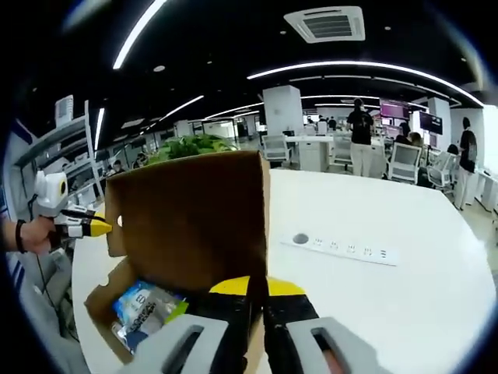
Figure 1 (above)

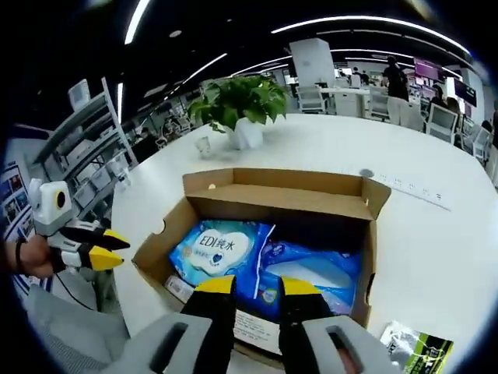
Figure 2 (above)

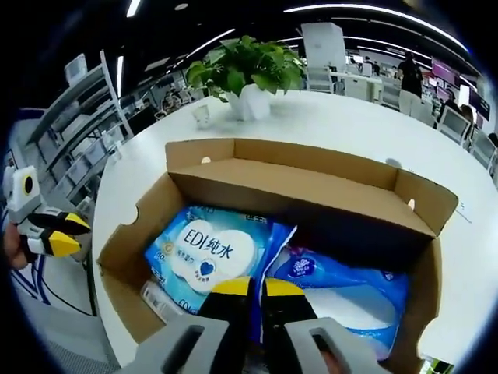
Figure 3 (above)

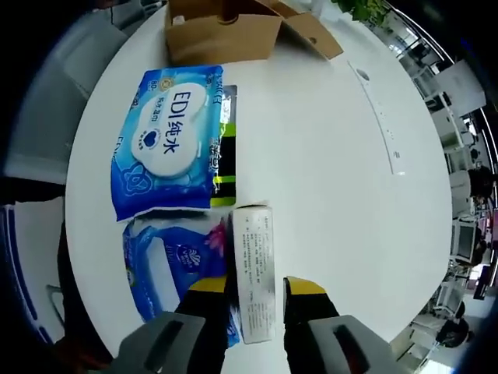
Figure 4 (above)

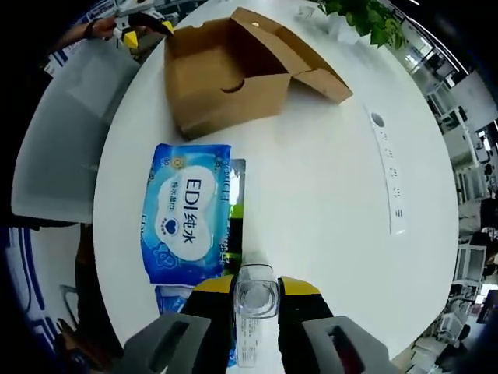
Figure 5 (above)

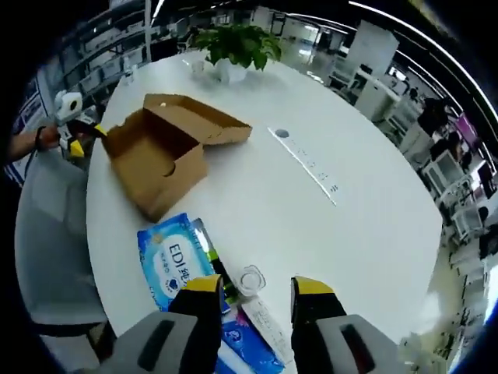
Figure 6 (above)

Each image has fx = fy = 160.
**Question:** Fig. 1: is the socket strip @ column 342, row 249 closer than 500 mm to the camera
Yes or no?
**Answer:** Yes.

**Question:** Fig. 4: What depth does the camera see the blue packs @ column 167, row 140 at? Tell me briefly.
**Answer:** Roughly 125 mm from the viewpoint.

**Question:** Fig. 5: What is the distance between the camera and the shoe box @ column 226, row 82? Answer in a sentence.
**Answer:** The depth is 248 mm.

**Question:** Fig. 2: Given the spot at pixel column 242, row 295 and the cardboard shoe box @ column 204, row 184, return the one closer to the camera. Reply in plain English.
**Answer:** The spot at pixel column 242, row 295, by the look of it.

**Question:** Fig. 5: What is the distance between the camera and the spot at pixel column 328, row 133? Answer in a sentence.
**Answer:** I'd estimate 250 mm.

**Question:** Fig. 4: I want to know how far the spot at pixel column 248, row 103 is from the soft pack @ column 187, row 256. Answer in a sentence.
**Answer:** The distance is about 186 mm.

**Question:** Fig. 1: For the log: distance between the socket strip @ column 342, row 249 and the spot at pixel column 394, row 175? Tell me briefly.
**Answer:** roughly 2258 mm

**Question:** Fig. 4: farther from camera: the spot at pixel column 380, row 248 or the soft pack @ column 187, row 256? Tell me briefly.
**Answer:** Probably the spot at pixel column 380, row 248.

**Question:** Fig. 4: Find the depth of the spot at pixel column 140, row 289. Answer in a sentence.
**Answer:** It's roughly 91 mm from the lens.

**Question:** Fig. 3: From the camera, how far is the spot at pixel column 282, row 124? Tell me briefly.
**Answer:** 444 mm, roughly.

